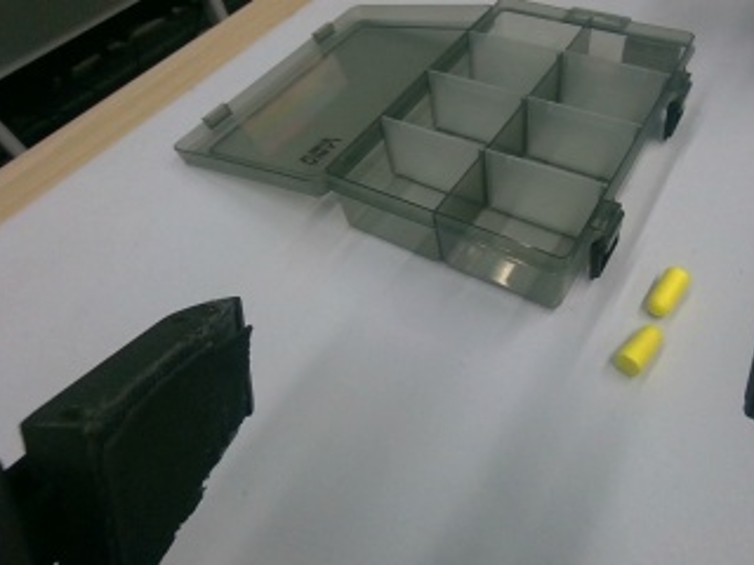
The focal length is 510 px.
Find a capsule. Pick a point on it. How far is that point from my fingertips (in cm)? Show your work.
Where the fingertips would meet: pixel (496, 316), depth ≈ 11.4 cm
Capsule: pixel (635, 356), depth ≈ 21.8 cm
Forward = object depth - fingertip depth = 21.8 - 11.4 = 10.4 cm
Right of the fingertips ≈ 6.8 cm
Down from the fingertips ≈ 2.4 cm
Distance = sqrt(forward^2 + right^2 + down^2) = sqrt(10.4^2 + 6.8^2 + 2.4^2) = 12.7 cm
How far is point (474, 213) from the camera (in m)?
0.278
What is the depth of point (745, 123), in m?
0.315
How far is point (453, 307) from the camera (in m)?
0.254
